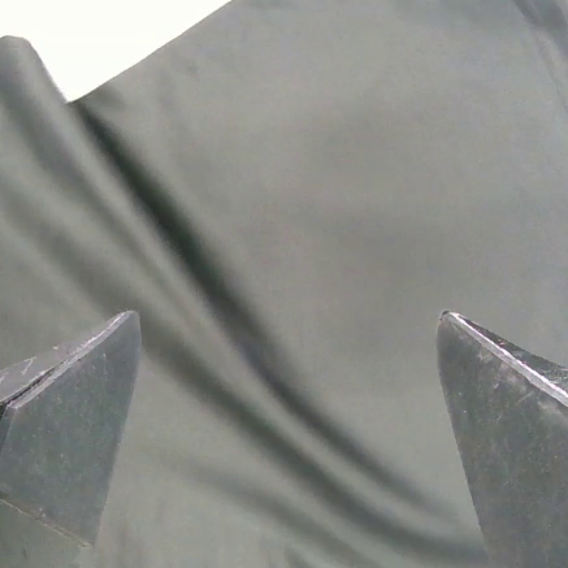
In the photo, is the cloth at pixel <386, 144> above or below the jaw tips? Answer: Above
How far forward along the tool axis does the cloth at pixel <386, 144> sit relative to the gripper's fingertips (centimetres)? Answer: 11.4 cm
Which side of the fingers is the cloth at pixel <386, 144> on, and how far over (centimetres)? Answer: Right by 4.6 cm
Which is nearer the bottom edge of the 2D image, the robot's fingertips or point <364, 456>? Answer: Point <364, 456>
